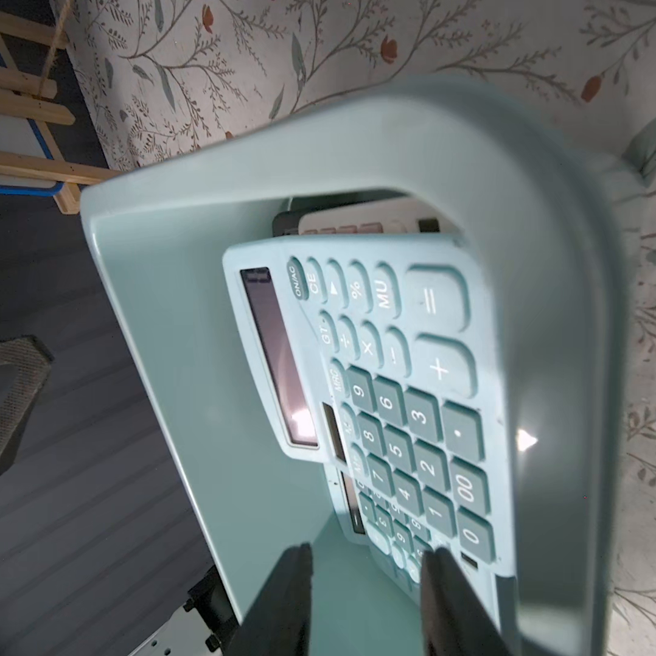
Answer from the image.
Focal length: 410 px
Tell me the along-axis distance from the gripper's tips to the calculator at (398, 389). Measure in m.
0.072 m

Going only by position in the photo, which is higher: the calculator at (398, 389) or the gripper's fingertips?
the calculator at (398, 389)

